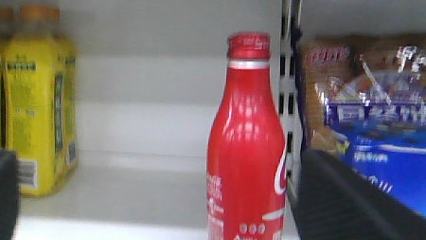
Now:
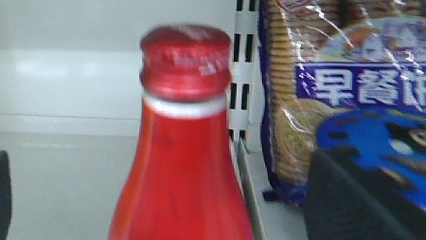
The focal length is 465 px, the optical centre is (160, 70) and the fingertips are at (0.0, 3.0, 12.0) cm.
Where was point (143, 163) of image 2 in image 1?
[228, 95]
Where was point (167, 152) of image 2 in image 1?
[239, 87]
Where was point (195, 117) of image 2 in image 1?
[253, 68]
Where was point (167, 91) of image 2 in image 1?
[239, 57]
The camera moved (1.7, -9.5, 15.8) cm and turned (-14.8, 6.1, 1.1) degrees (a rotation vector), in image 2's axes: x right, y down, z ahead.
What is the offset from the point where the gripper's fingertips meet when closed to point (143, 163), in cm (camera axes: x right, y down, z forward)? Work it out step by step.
In image 1: (228, 95)
Lens distortion: small
Without the rotation = (228, 95) rotated by (14.8, -6.1, -1.1) degrees = (178, -27)
Parallax in y = -27 - 163 = -190 px
Pixels from centre = -27 - 70 = -97 px
Depth = (focal length × move down - pixels from centre × move ahead) / parallax = (465 × (-9.5) - (-97) × 15.8) / (-190) = (-4417.5 - (-1532.6)) / (-190) = -2884.9 / (-190) = 15.2 cm
Right of the camera = (x - centre x) × depth / focal length = (143 - 160) × 15.2 / 465 = -0.6 cm
Down from the camera = (y - centre y) × depth / focal length = (163 - 70) × 15.2 / 465 = 3.0 cm
From the fingertips = (right, down, depth) - fingertips = (-0.6, 3.0, 15.2) - (0.0, 3.0, 12.0) = (-0.6, 0.0, 3.2) cm
Between the fingers? no
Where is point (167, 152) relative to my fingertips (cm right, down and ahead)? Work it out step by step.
In image 1: (239, 87)
Lens distortion: small
Without the rotation = (239, 87) rotated by (14.8, -6.1, -1.1) degrees = (189, -35)
Parallax in y = -35 - 152 = -187 px
Pixels from centre = -35 - 70 = -105 px
Depth = (focal length × move down - pixels from centre × move ahead) / parallax = (465 × (-9.5) - (-105) × 15.8) / (-187) = (-4417.5 - (-1659)) / (-187) = -2758.5 / (-187) = 14.8 cm
Right of the camera = (x - centre x) × depth / focal length = (167 - 160) × 14.8 / 465 = 0.2 cm
Down from the camera = (y - centre y) × depth / focal length = (152 - 70) × 14.8 / 465 = 2.6 cm
From the fingertips = (right, down, depth) - fingertips = (0.2, 2.6, 14.8) - (0.0, 3.0, 12.0) = (0.2, -0.4, 2.8) cm
Between the fingers? no
